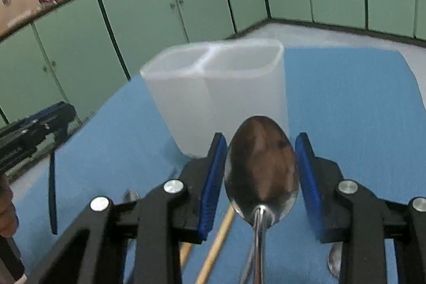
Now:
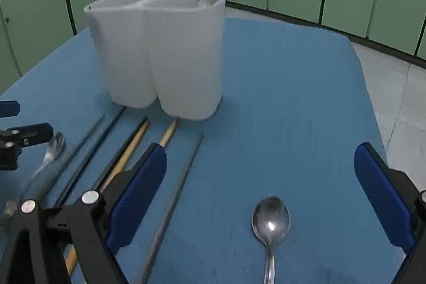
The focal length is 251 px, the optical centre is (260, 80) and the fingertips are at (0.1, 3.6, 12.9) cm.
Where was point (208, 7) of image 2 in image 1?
[268, 70]
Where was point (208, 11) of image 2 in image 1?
[269, 74]
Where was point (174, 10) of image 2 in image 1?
[235, 75]
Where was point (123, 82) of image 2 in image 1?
[191, 137]
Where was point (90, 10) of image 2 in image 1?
[148, 75]
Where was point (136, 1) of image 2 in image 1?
[193, 62]
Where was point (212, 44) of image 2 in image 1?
[277, 104]
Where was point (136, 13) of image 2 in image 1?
[197, 80]
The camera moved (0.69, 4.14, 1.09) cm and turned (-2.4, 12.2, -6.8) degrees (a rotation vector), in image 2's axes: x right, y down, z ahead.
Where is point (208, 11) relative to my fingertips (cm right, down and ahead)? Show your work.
In image 1: (269, 74)
Lens distortion: too large to triangulate
Depth by eye ≈ 20.0 cm
Right of the camera ≈ -4.4 cm
Down from the camera ≈ -5.7 cm
From the fingertips = (right, down, depth) - fingertips = (-4.4, -5.7, 20.0) - (0.1, 3.6, 12.9) = (-4.5, -9.3, 7.1) cm
Between the fingers? no
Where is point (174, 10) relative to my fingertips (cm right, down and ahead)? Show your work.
In image 1: (235, 75)
Lens distortion: too large to triangulate
Depth by eye ≈ 19.2 cm
Right of the camera ≈ -7.1 cm
Down from the camera ≈ -5.7 cm
From the fingertips = (right, down, depth) - fingertips = (-7.1, -5.7, 19.2) - (0.1, 3.6, 12.9) = (-7.2, -9.3, 6.3) cm
Between the fingers? no
